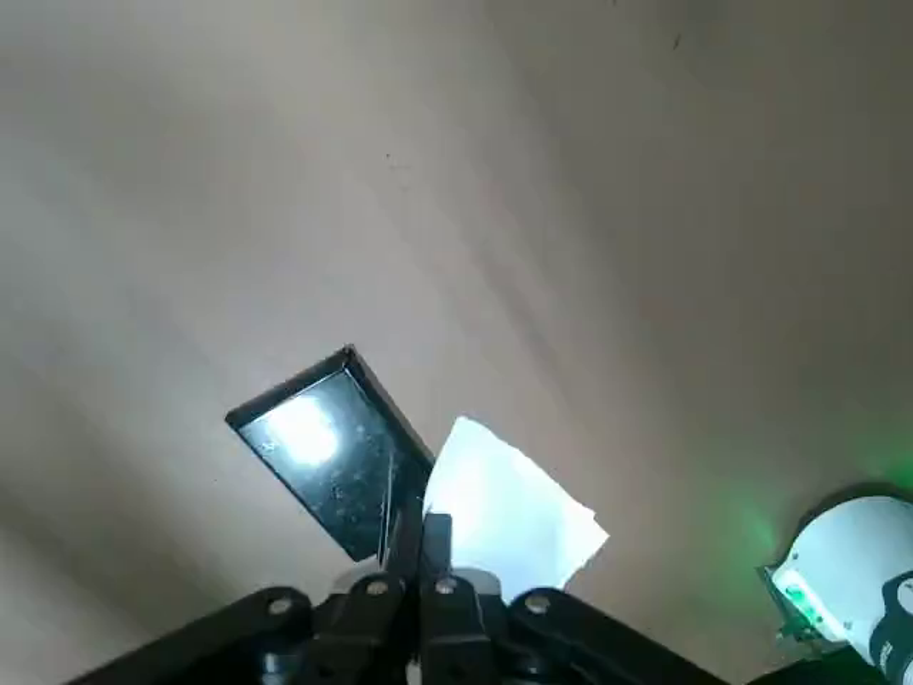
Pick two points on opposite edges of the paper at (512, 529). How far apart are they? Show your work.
Real size ≈ 5.6 cm
Edges: (434, 465), (570, 577)
Apparent size = sqrt((570 - 434)^2 + (577 - 465)^2) = 176 px
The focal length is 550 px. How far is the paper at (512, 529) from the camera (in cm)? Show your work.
Depth = focal length * real size / apparent size = 550 * 5.6 / 176 = 17.5 cm
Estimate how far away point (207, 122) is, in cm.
39.4
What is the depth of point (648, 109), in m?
0.413
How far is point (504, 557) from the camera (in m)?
0.166
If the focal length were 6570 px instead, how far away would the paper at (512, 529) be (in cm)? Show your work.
Depth = focal length * real size / apparent size = 6570 * 5.6 / 176 = 209.0 cm
